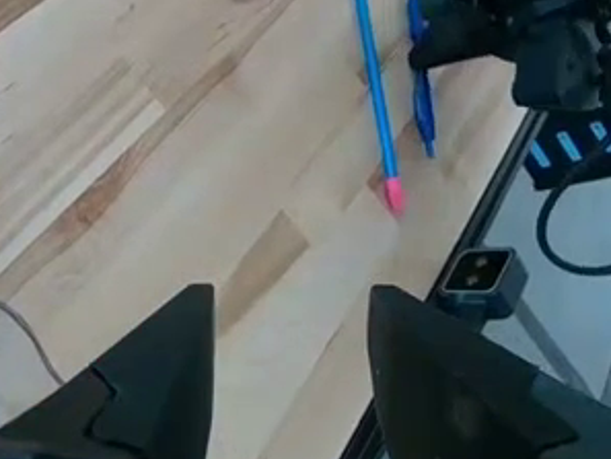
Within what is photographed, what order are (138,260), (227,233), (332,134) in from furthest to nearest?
(332,134), (227,233), (138,260)

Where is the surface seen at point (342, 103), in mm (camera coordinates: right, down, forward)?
(25, -89, 473)

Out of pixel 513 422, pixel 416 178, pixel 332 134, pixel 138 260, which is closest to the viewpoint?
pixel 513 422

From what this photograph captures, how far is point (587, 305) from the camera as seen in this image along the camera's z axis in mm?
2291

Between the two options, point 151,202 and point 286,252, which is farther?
point 286,252

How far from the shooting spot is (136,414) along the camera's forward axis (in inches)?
2.51

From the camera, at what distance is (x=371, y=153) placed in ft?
1.590

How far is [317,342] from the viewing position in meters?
0.428

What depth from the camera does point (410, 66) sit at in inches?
20.53

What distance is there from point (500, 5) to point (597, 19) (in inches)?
2.40

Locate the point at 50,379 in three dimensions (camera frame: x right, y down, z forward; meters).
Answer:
(-0.125, 0.074, 0.318)

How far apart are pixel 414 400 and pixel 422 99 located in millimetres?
456

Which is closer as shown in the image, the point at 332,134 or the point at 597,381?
the point at 332,134

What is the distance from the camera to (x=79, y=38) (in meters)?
0.351

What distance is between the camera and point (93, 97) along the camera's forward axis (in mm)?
352

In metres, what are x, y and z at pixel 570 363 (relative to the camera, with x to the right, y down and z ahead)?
(0.820, 0.415, 2.177)

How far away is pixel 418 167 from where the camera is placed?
51.5cm

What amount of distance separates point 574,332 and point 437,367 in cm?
231.8

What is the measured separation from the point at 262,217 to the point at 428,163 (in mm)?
169

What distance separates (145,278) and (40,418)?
30.2 centimetres

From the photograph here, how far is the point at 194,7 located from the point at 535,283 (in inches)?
75.04

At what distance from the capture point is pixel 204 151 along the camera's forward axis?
393 millimetres

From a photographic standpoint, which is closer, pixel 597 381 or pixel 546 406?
pixel 546 406
